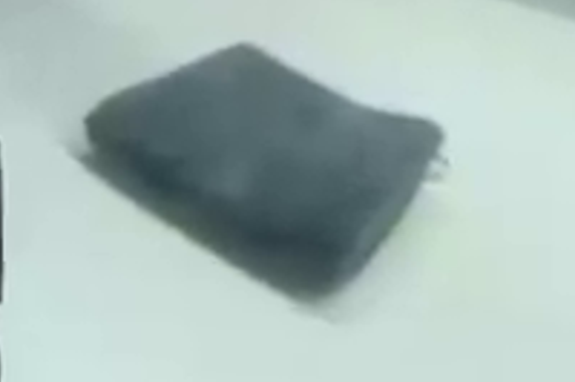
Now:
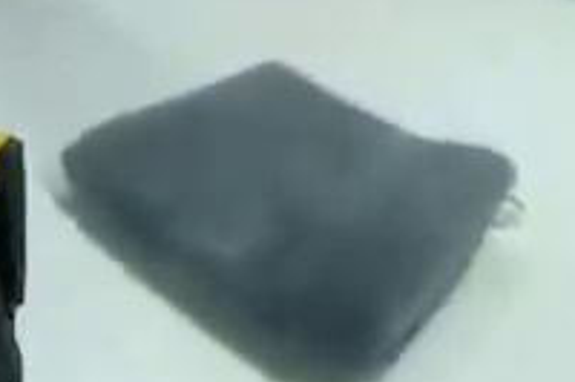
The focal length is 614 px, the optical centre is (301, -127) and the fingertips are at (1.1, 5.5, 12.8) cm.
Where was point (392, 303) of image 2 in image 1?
[353, 232]
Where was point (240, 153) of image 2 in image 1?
[228, 117]
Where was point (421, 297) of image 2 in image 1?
[374, 228]
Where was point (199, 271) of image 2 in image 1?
[207, 208]
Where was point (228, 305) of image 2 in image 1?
[231, 232]
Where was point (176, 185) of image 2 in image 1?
[181, 142]
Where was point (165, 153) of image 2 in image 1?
[169, 117]
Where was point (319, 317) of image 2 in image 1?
[300, 242]
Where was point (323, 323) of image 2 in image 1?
[303, 246]
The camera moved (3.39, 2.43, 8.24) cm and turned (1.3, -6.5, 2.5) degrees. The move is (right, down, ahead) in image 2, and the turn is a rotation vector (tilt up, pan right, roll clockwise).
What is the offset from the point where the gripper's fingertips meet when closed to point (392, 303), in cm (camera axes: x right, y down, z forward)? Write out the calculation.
In image 1: (353, 232)
Lens distortion: too large to triangulate
Estimated depth ≈ 19.7 cm
Right of the camera ≈ 3.6 cm
Down from the camera ≈ 17.0 cm
From the fingertips = (right, down, depth) - fingertips = (3.6, 17.0, 19.7) - (1.1, 5.5, 12.8) = (2.5, 11.5, 6.9) cm
Between the fingers? no
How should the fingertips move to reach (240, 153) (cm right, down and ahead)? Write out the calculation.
In image 1: (228, 117)
Lens distortion: large, but it mostly cancels out here
With the camera's turn undone = (228, 117) rotated by (-1.3, 6.5, -2.5) degrees = (309, 133)
Disparity in x = 309 - 240 = 69 px
Pixels from centre = 309 - 301 = 8 px
Depth = (focal length * move right - pixels from centre * move ahead) / disparity = (614 * 3.39 - 8 * 8.24) / 69 = (2081.46 - 65.92) / 69 = 2015.54 / 69 = 29.2 cm
Right of the camera ≈ -3.2 cm
Down from the camera ≈ 14.4 cm
From the fingertips = (right, down, depth) - fingertips = (-3.2, 14.4, 29.2) - (1.1, 5.5, 12.8) = (-4.3, 8.9, 16.4) cm
Between the fingers? no
